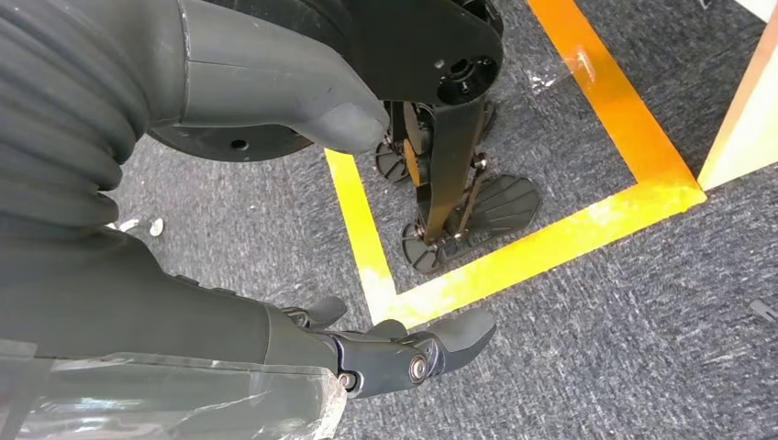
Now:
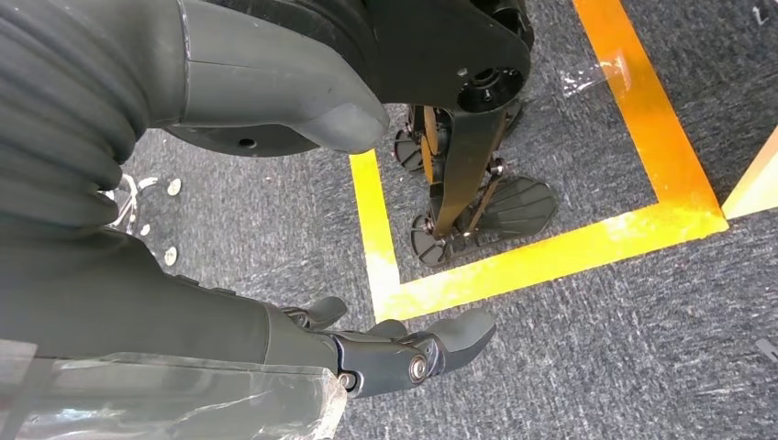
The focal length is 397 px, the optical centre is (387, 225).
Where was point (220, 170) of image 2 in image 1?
[203, 205]
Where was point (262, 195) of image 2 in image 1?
[248, 224]
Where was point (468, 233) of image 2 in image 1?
[459, 234]
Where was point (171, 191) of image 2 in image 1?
[153, 231]
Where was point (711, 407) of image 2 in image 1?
[718, 375]
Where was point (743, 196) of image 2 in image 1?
[715, 167]
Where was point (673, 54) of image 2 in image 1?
[630, 44]
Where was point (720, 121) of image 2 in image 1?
[683, 100]
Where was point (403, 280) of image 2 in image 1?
[399, 291]
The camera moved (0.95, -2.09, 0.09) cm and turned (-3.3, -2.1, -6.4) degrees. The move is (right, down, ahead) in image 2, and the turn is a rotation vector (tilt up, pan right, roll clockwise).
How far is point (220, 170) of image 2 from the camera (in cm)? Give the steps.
Match in image 1: (203, 205)
Lens distortion: small
With the camera's turn undone = (203, 205) rotated by (3.3, 2.1, 6.4) degrees = (224, 163)
Shift in y = 163 - 170 = -7 px, too small to triangulate
Depth by eye ≈ 111.8 cm
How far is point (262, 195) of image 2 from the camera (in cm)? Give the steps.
Match in image 1: (248, 224)
Lens distortion: small
With the camera's turn undone = (248, 224) rotated by (3.3, 2.1, 6.4) degrees = (266, 187)
Shift in y = 187 - 195 = -8 px, too small to triangulate
Depth by eye ≈ 100.5 cm
